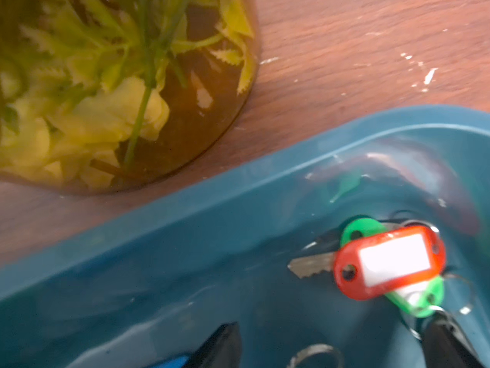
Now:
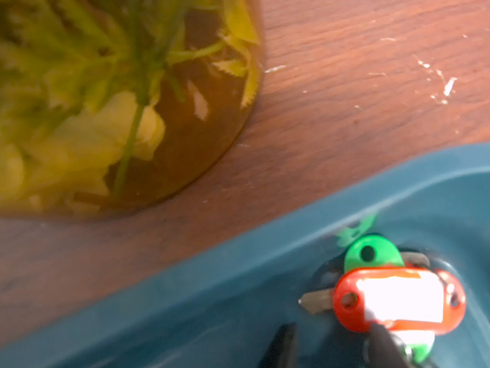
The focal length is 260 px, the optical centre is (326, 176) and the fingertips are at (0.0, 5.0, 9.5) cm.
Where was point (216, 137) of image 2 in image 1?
[214, 120]
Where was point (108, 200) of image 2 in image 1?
[119, 172]
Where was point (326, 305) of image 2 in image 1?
[313, 269]
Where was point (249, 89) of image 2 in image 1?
[244, 77]
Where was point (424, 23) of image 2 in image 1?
[407, 19]
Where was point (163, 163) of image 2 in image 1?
[167, 143]
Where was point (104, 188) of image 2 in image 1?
[115, 161]
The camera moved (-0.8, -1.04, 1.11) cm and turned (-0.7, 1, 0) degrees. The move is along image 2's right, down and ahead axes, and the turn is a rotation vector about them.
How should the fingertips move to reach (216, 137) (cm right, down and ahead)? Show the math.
In image 1: (214, 120)
Lens distortion: small, but non-square pixels can throw off triangulation
Depth ~ 10.2 cm
Right of the camera = (x - centre x) * depth / focal length = (216 - 326) * 10.2 / 260 = -4.3 cm
Down from the camera = (y - centre y) * depth / focal length = (137 - 176) * 10.2 / 260 = -1.5 cm
From the fingertips = (right, down, depth) - fingertips = (-4.3, -1.5, 10.2) - (0.0, 5.0, 9.5) = (-4.3, -6.5, 0.7) cm
Between the fingers? no
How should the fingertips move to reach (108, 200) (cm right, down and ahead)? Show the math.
In image 1: (119, 172)
Lens distortion: small
Without the rotation = (119, 172) rotated by (0.7, -1, 0) degrees = (111, 169)
Parallax in y = 169 - 200 = -31 px
Pixels from centre = 169 - 176 = -7 px
Depth = (focal length * move down - pixels from centre * move ahead) / parallax = (260 * (-1.04) - (-7) * 1.11) / (-31) = (-270.4 - (-7.77)) / (-31) = -262.63 / (-31) = 8.5 cm
Right of the camera = (x - centre x) * depth / focal length = (108 - 326) * 8.5 / 260 = -7.1 cm
Down from the camera = (y - centre y) * depth / focal length = (200 - 176) * 8.5 / 260 = 0.8 cm
From the fingertips = (right, down, depth) - fingertips = (-7.1, 0.8, 8.5) - (0.0, 5.0, 9.5) = (-7.1, -4.2, -1.0) cm
Between the fingers? no
